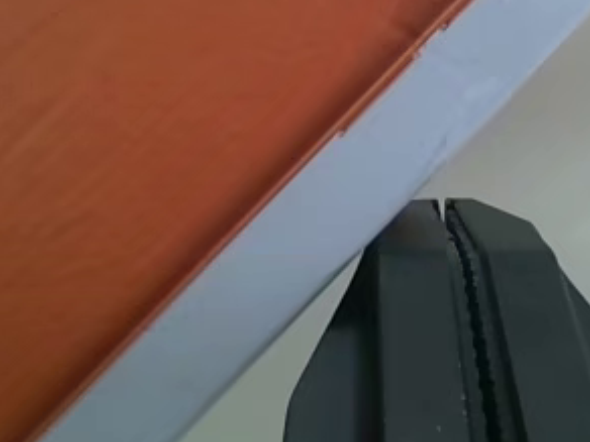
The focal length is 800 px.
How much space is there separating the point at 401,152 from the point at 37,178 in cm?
3.6

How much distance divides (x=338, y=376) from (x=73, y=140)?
0.04 metres

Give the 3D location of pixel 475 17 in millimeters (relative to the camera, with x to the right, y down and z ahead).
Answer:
(17, -20, 75)

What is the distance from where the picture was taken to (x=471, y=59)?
76 millimetres

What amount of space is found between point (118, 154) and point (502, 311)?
41mm

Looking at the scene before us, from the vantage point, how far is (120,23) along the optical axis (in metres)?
0.08

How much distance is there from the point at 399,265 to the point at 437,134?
0.01 m

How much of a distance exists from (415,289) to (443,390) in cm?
1.3

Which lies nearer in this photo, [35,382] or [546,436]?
[546,436]

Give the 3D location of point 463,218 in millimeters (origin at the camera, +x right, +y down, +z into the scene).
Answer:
(19, 0, 88)

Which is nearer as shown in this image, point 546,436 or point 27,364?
point 546,436

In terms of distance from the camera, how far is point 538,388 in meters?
0.06

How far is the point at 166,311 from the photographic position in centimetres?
7.8

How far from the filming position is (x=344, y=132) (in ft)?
0.25

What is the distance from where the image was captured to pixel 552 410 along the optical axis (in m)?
0.06

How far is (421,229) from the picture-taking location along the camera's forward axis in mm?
84

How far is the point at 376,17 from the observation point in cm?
7.9

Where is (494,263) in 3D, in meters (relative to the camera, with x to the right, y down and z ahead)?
(0.019, 0.004, 0.076)

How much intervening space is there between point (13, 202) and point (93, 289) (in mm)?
12

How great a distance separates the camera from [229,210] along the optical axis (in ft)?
0.27
